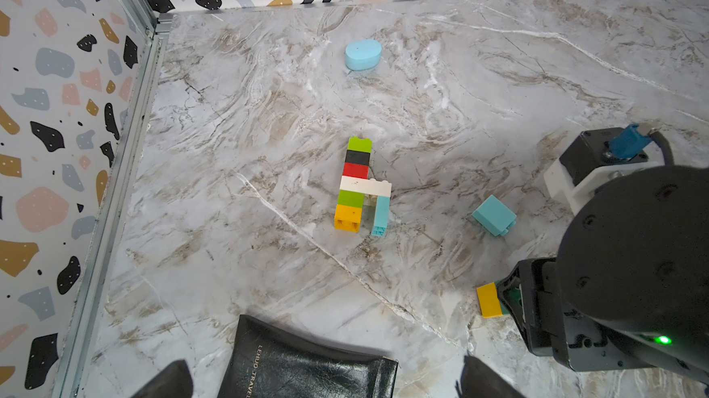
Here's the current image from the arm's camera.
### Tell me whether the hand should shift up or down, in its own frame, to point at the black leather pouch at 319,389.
down

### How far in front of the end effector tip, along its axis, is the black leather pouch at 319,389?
11 cm

